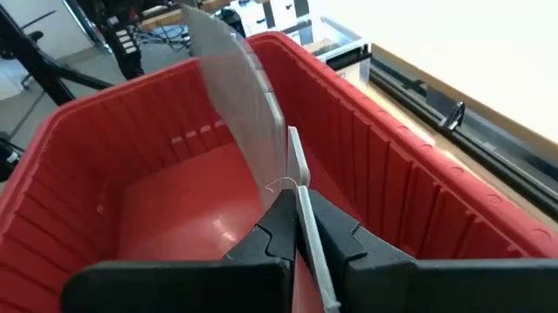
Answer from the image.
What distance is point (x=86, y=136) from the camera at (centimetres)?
51.3 cm from the camera.
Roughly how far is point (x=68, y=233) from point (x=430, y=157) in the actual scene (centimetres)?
Roughly 46.1 cm.
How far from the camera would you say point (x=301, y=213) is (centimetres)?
Roughly 8.1 cm.
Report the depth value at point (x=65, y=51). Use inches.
156.9 in.
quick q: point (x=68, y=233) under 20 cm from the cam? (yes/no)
No
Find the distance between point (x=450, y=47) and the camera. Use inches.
Close to 26.1 in.
